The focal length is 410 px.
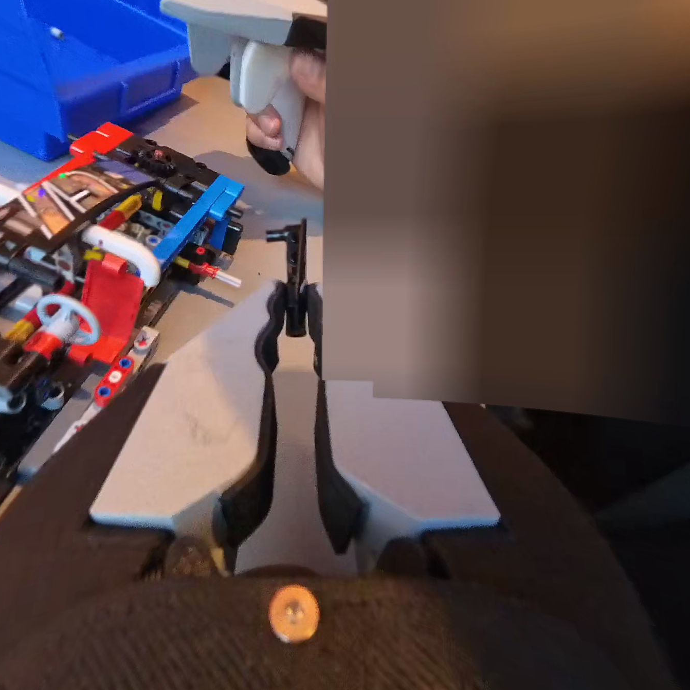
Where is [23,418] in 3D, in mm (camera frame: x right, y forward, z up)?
(-123, 146, -28)

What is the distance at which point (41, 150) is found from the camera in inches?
9.41

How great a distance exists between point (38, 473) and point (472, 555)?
0.071 metres

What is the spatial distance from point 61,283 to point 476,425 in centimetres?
13.7

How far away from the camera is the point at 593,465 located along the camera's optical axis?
24.6 centimetres

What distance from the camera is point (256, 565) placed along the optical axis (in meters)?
0.168

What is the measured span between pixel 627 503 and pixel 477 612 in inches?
8.55

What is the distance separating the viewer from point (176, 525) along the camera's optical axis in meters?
0.062

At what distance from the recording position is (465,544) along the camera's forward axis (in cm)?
6.5

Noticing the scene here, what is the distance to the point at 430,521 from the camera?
0.220 feet

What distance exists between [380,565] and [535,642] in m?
0.019

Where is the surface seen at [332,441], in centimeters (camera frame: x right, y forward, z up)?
(-0.3, 7.8, -1.8)

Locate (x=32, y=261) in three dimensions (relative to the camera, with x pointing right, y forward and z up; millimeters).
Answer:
(-108, 129, 28)

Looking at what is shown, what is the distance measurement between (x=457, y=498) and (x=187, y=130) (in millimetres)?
384

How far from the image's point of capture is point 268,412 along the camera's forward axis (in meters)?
0.083

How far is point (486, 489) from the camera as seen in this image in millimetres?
73

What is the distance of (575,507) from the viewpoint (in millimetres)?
72
